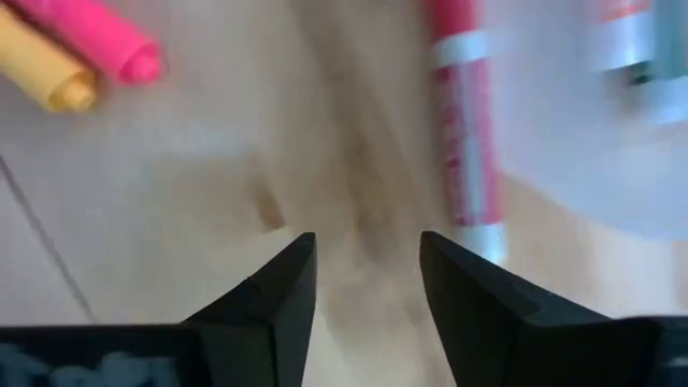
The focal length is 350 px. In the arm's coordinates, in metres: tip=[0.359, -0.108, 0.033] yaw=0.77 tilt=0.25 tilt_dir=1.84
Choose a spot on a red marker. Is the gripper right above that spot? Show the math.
Red marker: pixel (462, 129)
Where the gripper would land: (355, 222)
Error right in the image ≈ 0.042 m
Error up in the image ≈ 0.039 m
Image right, in the arm's axes = (cos(yaw), sin(yaw)) = (cos(0.77), sin(0.77)) = (0.718, 0.696)
Image up, in the arm's axes = (-sin(yaw), cos(yaw)) = (-0.696, 0.718)
Move = error right × image right + error up × image up = 0.042 × (0.718, 0.696) + 0.039 × (-0.696, 0.718) = (0.003, 0.057) m
Target = tip + move = (0.359, -0.108) + (0.003, 0.057) = (0.362, -0.051) m
Length of the move = √(0.003² + 0.057²) = 0.057 m
Lined up (within 0.02 m)? 0.057 ≥ 0.02, so no
